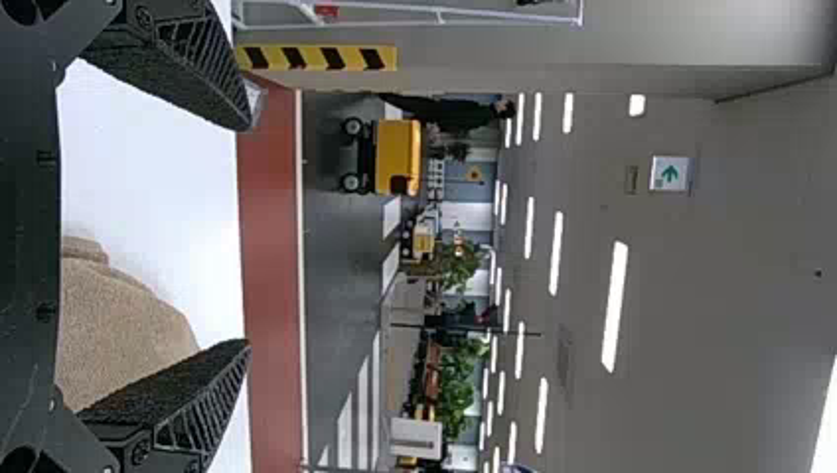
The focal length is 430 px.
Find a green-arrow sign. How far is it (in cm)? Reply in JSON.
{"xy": [670, 174], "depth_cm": 282.6}
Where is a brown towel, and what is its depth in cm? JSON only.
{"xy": [111, 302], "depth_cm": 35.1}
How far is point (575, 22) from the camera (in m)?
1.678
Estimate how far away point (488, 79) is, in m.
2.275
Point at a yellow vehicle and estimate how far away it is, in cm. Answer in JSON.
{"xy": [387, 138], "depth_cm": 407.7}
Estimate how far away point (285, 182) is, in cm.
283.1
